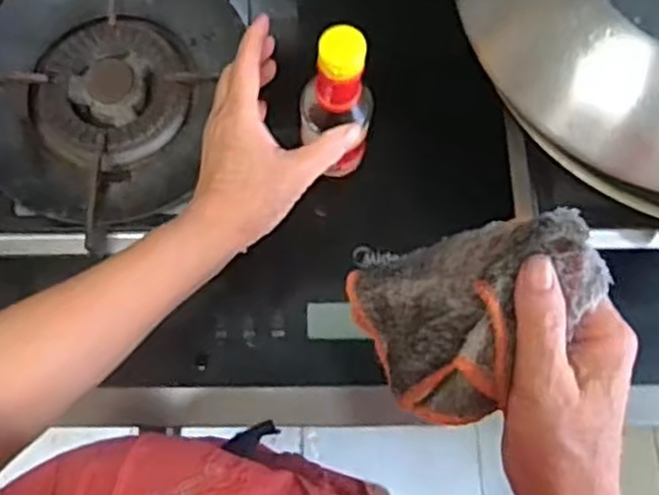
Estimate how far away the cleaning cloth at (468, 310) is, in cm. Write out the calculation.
Edge pixels: (355, 323), (608, 269)
Actual size: about 13.3 cm
Apparent size = sqrt((608 - 355)^2 + (323 - 269)^2) = 259 px
Focal length: about 770 px
Depth = focal length * actual size / apparent size = 770 * 13.3 / 259 = 39.5 cm
